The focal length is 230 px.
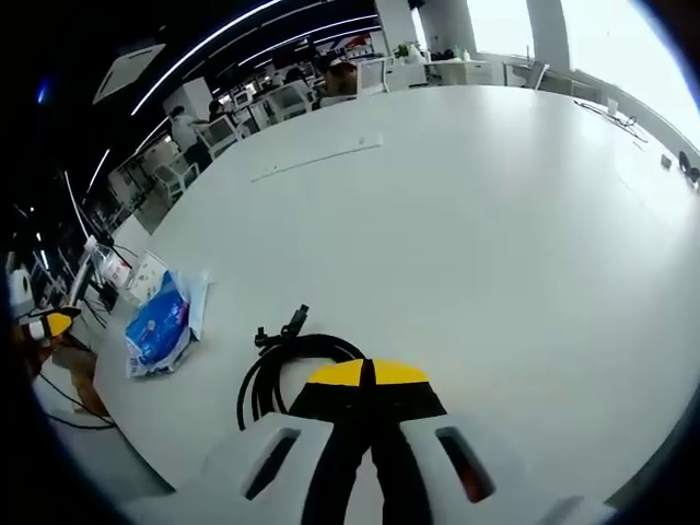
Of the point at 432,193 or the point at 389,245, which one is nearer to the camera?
the point at 389,245

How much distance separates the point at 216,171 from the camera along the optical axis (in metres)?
0.67

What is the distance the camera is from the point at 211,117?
2.13m

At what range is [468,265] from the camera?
0.611ft

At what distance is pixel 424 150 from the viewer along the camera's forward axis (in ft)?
1.12

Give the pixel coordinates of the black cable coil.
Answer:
(279, 366)

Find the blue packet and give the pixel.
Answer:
(162,326)

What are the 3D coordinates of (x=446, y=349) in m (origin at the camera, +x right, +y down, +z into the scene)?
(0.062, 0.066, 0.147)

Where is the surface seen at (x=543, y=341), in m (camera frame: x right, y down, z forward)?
(0.136, 0.064, 0.123)

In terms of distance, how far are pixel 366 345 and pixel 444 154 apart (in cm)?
30.0

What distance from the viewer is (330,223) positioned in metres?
0.27

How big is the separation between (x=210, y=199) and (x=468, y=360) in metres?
0.61

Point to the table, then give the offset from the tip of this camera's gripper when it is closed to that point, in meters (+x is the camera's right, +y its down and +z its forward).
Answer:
[470,219], offset (0.104, -0.094, 0.092)

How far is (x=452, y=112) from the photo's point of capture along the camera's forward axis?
1.512 feet

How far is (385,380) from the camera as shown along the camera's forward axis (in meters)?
0.08

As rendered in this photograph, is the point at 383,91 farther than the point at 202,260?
Yes

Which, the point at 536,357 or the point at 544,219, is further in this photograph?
the point at 544,219

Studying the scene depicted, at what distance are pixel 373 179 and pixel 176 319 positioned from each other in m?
0.33

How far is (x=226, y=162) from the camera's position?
0.70m

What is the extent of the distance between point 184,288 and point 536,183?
49.7 centimetres
